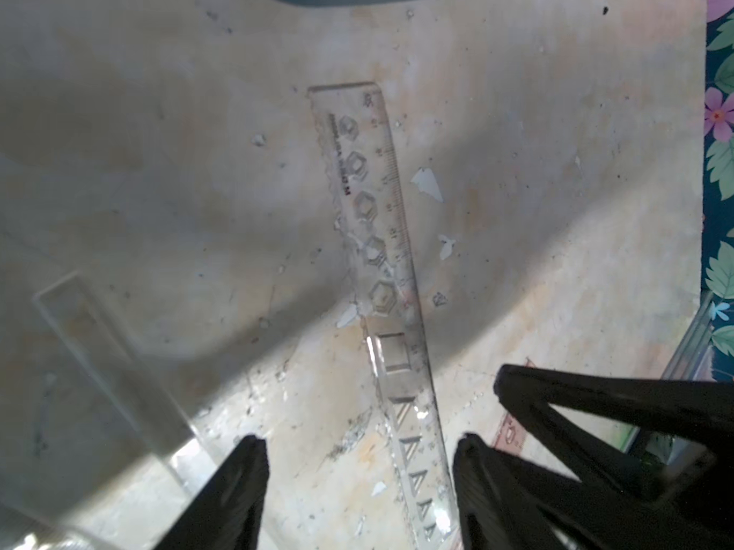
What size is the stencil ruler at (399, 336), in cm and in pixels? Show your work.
Actual span ≈ 21.1 cm
Edges: (343, 85), (445, 538)
Apparent span = √((445 − 343)² + (538 − 85)²) = 464 px
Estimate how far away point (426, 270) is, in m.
0.163
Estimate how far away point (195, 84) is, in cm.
10.1
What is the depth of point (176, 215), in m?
0.101
